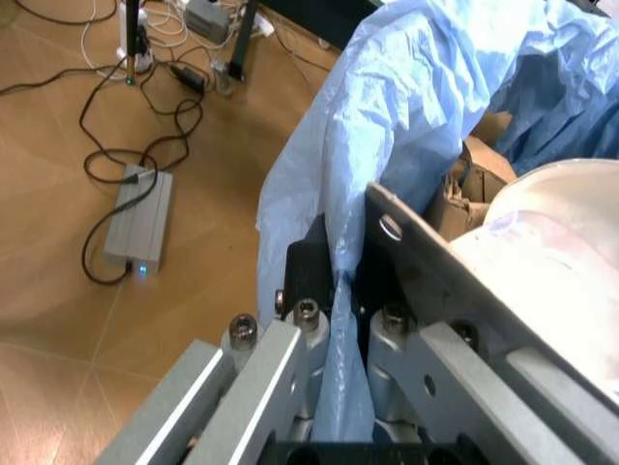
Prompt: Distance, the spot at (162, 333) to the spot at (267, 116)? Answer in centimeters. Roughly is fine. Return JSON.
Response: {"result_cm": 84}

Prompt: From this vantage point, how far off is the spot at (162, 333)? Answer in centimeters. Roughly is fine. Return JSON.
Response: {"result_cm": 80}

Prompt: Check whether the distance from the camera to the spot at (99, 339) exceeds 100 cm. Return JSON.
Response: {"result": false}

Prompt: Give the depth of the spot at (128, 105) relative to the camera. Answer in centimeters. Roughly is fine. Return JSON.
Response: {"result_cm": 109}

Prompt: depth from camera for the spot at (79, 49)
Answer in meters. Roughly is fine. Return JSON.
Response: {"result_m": 1.11}

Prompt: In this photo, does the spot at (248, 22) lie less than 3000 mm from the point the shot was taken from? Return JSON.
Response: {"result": true}

